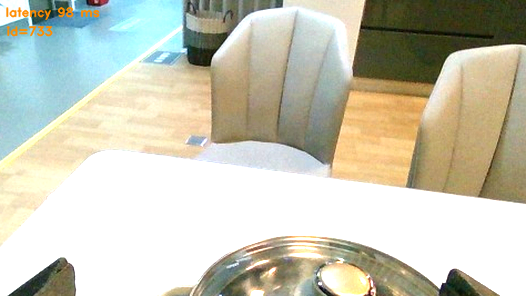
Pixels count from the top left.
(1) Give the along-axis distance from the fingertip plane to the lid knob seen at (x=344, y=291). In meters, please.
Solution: 0.174 m
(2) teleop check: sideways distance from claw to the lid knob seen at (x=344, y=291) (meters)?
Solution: 0.089 m to the right
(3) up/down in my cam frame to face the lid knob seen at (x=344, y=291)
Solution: down
